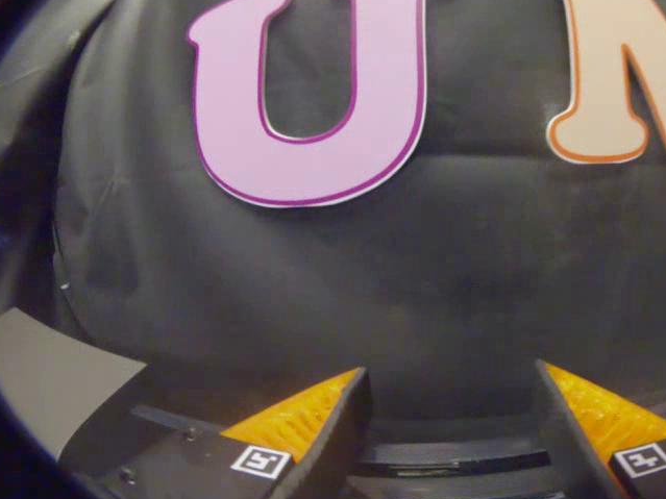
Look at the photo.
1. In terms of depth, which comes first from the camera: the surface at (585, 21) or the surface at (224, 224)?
surface at (585, 21)
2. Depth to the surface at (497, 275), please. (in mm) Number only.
250
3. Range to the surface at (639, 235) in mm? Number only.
196
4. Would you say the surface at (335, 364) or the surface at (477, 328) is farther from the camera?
surface at (335, 364)
